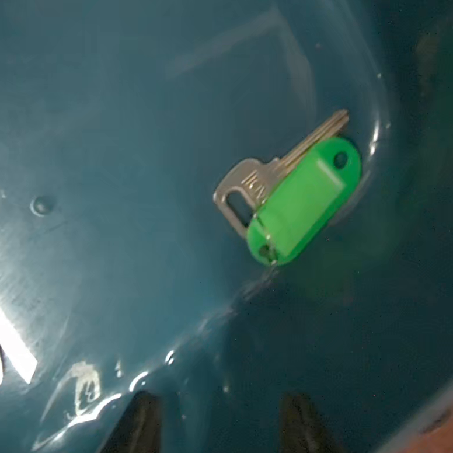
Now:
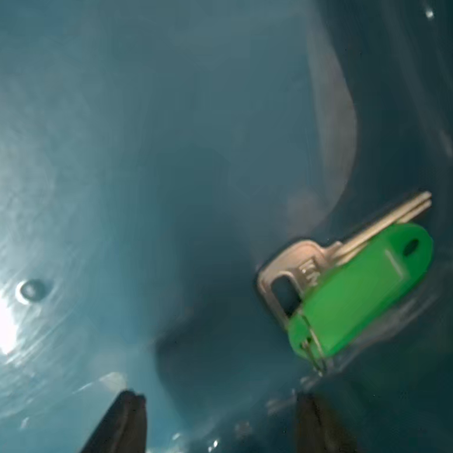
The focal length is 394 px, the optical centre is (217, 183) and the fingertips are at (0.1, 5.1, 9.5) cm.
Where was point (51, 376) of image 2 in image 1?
[62, 283]
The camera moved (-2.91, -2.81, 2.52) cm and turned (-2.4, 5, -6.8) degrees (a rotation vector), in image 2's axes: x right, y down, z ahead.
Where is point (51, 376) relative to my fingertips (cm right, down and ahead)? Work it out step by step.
Same point in image 1: (62, 283)
Lens distortion: small
With the camera's turn undone = (62, 283) rotated by (2.4, -5, 6.8) degrees = (12, 248)
Disparity in y = 248 - 376 = -128 px
Pixels from centre = 248 - 183 = 65 px
Depth = (focal length * move down - pixels from centre * move ahead) / disparity = (394 * (-2.81) - 65 * 2.52) / (-128) = (-1107.14 - 163.8) / (-128) = -1270.94 / (-128) = 9.9 cm
Right of the camera: about -4.2 cm
Down from the camera: about 4.5 cm
From the fingertips = (right, down, depth) - fingertips = (-4.2, 4.5, 9.9) - (0.1, 5.1, 9.5) = (-4.3, -0.6, 0.4) cm
Between the fingers? maybe
